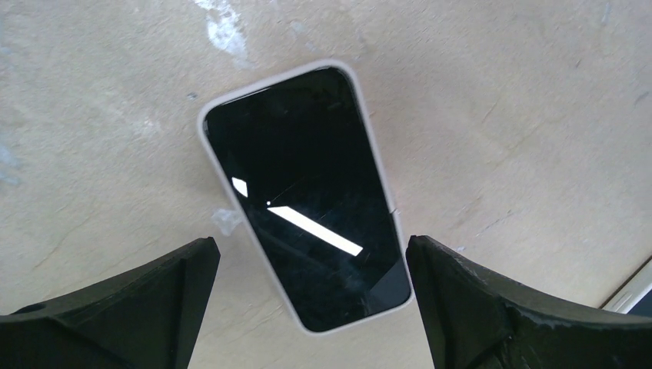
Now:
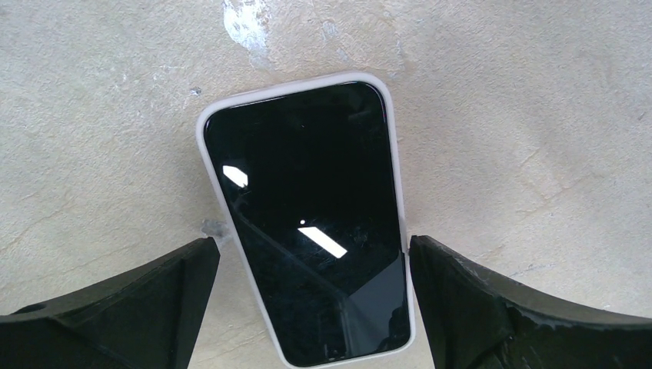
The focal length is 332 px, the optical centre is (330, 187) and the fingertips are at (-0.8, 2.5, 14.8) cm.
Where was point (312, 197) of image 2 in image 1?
[305, 178]
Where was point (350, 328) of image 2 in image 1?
[357, 289]
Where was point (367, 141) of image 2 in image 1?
[343, 118]
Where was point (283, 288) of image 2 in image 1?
[292, 259]
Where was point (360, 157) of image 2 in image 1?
[339, 133]
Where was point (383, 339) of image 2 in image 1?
[387, 296]
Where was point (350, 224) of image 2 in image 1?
[339, 194]
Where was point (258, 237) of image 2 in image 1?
[264, 217]
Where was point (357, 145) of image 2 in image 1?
[335, 123]
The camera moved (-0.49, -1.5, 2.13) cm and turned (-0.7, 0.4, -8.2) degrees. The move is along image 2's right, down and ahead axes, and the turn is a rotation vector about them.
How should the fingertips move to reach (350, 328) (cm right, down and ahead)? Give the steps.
Same point in image 1: (357, 289)
Lens distortion: small
With the camera's turn undone = (357, 289) rotated by (0.7, -0.4, 8.2) degrees = (340, 287)
Parallax in y = 287 - 328 = -41 px
Pixels from centre = 287 - 187 = 100 px
Depth = (focal length * move down - pixels from centre * move ahead) / parallax = (332 * (-1.5) - 100 * 2.13) / (-41) = (-498 - 213) / (-41) = -711 / (-41) = 17.3 cm
Right of the camera = (x - centre x) * depth / focal length = (350 - 330) * 17.3 / 332 = 1.0 cm
Down from the camera = (y - centre y) * depth / focal length = (328 - 187) * 17.3 / 332 = 7.3 cm
From the fingertips = (right, down, depth) - fingertips = (1.0, 7.3, 17.3) - (-0.8, 2.5, 14.8) = (1.8, 4.8, 2.5) cm
Is that point where the fingertips would close? no
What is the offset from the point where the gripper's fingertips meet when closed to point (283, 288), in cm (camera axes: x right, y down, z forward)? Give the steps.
Same point in image 1: (292, 259)
Lens distortion: small
With the camera's turn undone = (292, 259) rotated by (0.7, -0.4, 8.2) degrees = (280, 249)
Parallax in y = 249 - 288 = -39 px
Pixels from centre = 249 - 187 = 62 px
Depth = (focal length * move down - pixels from centre * move ahead) / parallax = (332 * (-1.5) - 62 * 2.13) / (-39) = (-498 - 132.06) / (-39) = -630.06 / (-39) = 16.2 cm
Right of the camera = (x - centre x) * depth / focal length = (283 - 330) * 16.2 / 332 = -2.3 cm
Down from the camera = (y - centre y) * depth / focal length = (288 - 187) * 16.2 / 332 = 4.9 cm
From the fingertips = (right, down, depth) - fingertips = (-2.3, 4.9, 16.2) - (-0.8, 2.5, 14.8) = (-1.5, 2.4, 1.4) cm
Is that point where the fingertips would close? no
